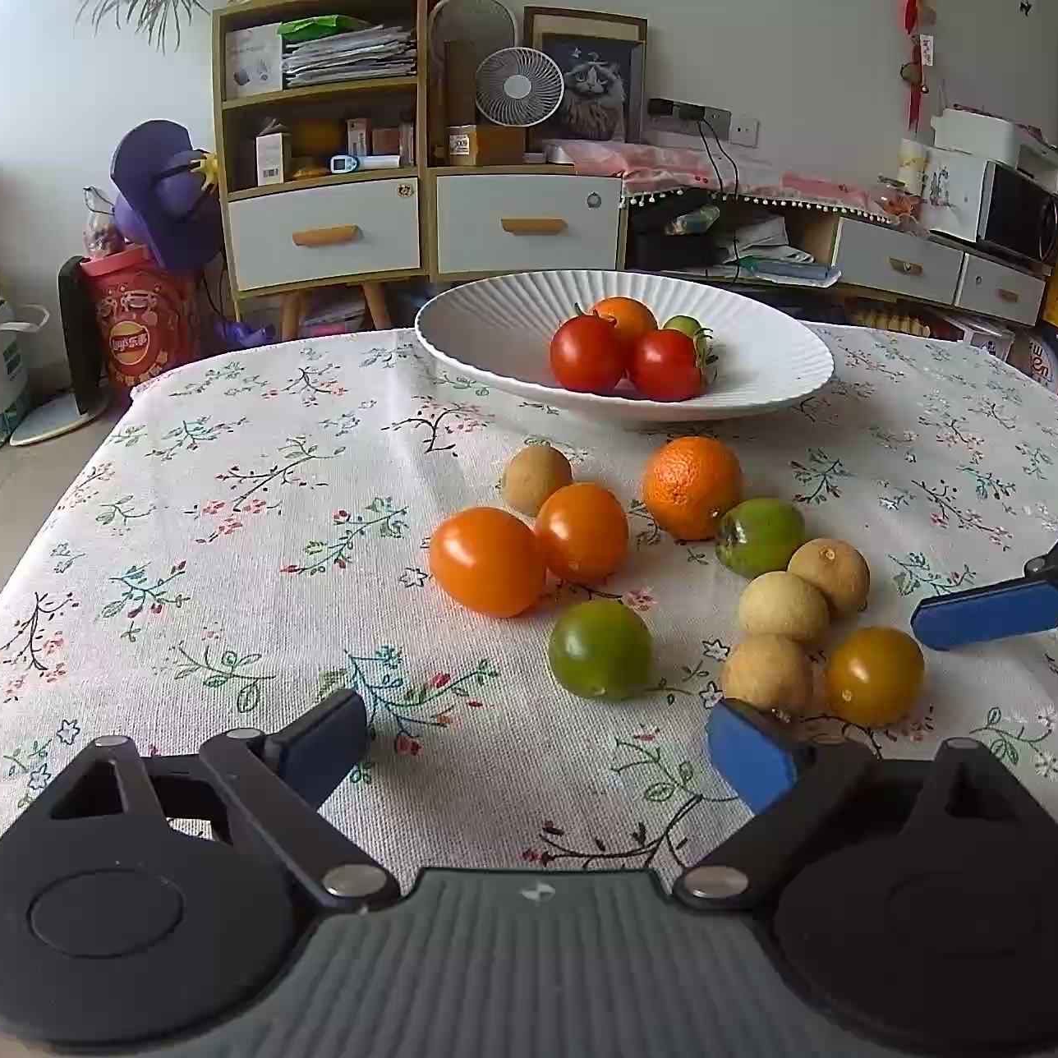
Judging by the image, how wide do you think the mandarin is? Report lengths in centimetres. Just the number. Answer: 3.2
Let me know the depth of the floral tablecloth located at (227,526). Report lengths in centimetres. Just the number. Answer: 21.6
Which is further off, the yellow tomato or the mandarin? Answer: mandarin
Need the farther of the white ribbed bowl and the fan from the camera. Answer: fan
